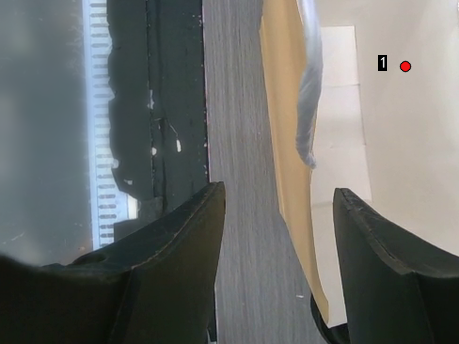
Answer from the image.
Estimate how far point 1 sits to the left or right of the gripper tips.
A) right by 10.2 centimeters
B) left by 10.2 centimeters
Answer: A
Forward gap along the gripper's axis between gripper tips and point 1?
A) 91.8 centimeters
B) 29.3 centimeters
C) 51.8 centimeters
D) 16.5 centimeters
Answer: D
